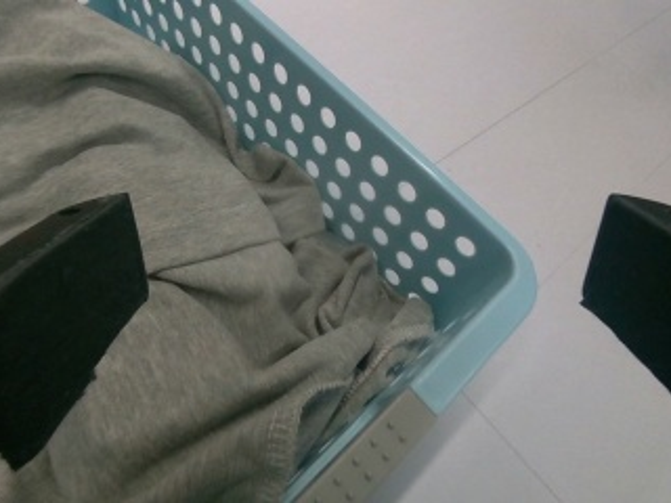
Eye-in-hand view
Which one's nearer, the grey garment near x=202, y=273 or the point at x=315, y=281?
grey garment near x=202, y=273
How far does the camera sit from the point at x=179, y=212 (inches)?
6.9
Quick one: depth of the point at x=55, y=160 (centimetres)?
17.3
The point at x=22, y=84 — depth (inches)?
6.8
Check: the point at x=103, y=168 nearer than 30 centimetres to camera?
yes
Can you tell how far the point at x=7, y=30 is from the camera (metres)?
0.192
